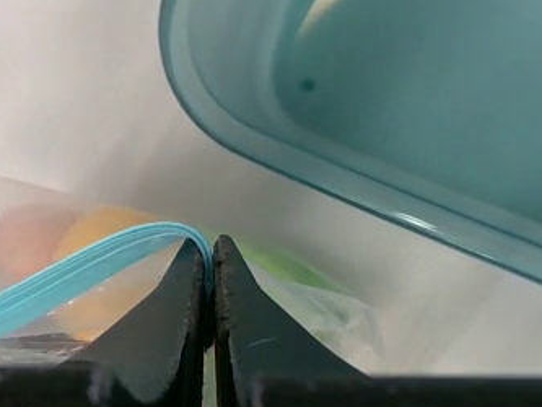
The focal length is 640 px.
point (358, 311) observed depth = 13.4 inches.
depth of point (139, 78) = 16.3 inches.
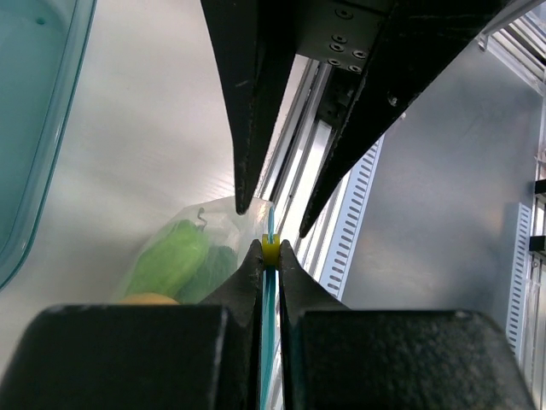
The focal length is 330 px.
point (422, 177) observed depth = 21.2 inches.
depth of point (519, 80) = 28.0 inches.
